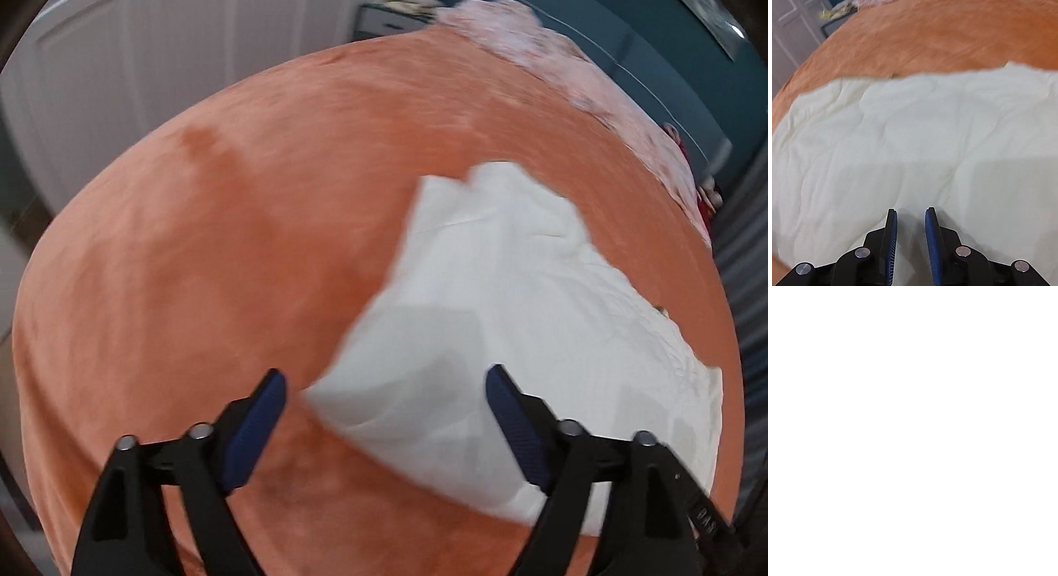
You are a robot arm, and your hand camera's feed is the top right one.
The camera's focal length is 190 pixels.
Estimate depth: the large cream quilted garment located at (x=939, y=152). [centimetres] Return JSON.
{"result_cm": 15.8}
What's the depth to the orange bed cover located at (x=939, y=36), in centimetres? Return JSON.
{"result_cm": 41.5}
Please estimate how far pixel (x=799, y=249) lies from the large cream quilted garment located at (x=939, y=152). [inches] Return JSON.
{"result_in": 6.2}
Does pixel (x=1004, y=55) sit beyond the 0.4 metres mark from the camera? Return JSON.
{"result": false}
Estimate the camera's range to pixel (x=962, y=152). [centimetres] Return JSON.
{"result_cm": 15.2}
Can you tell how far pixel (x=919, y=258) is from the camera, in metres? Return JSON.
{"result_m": 0.114}
